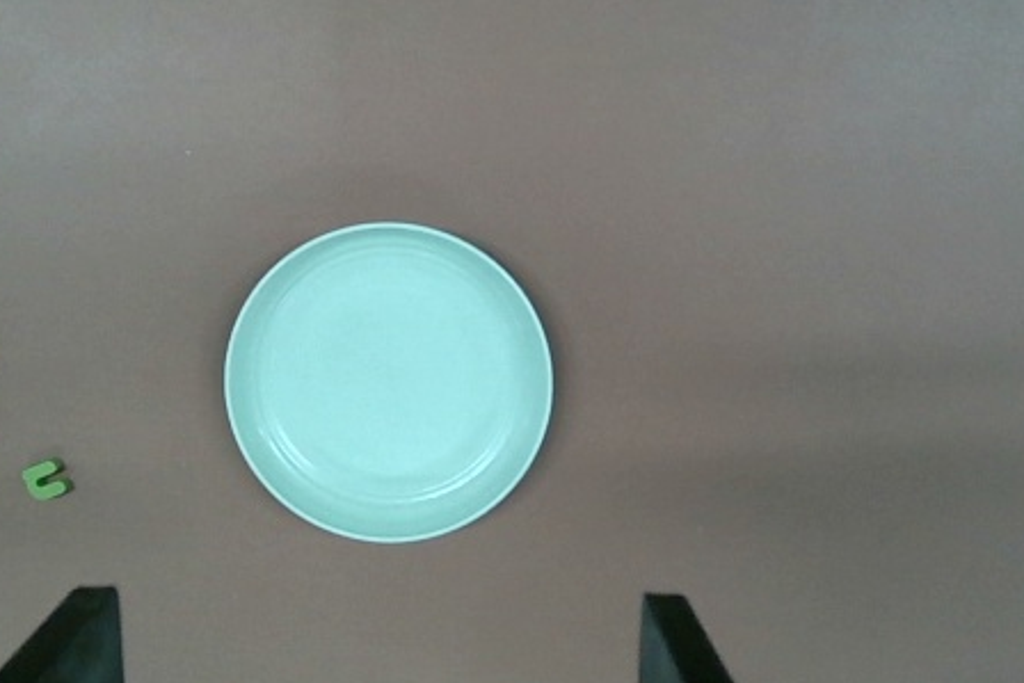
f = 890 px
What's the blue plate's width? 0.198 m
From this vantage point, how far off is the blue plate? 0.554 m
